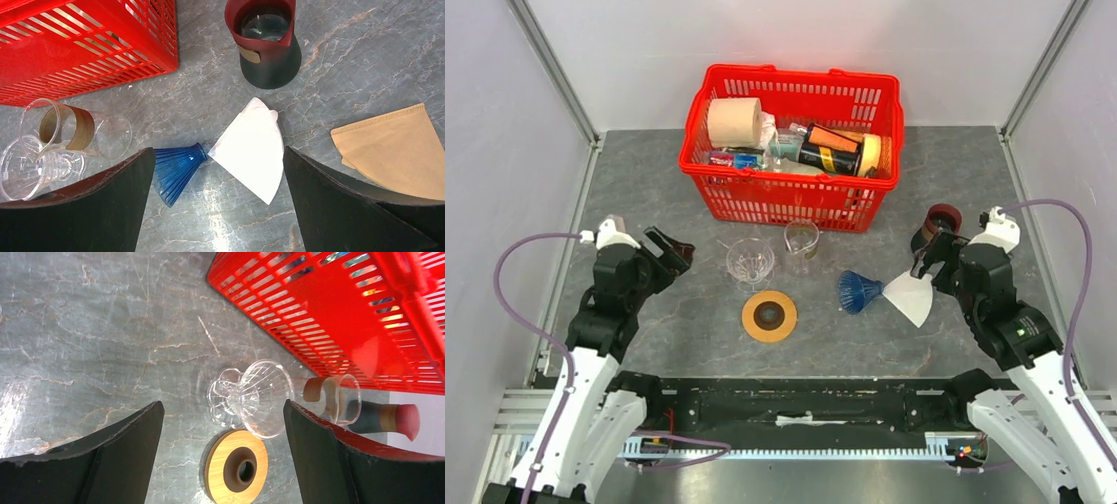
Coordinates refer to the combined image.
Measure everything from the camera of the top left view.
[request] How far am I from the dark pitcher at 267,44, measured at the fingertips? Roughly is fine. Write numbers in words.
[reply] Fourteen centimetres.
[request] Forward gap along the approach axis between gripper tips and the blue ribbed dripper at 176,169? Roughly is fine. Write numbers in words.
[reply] Seven centimetres.
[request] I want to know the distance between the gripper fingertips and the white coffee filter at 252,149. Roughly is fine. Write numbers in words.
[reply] Nineteen centimetres.
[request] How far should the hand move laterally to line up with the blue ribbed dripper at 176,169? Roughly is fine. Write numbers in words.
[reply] Left six centimetres.
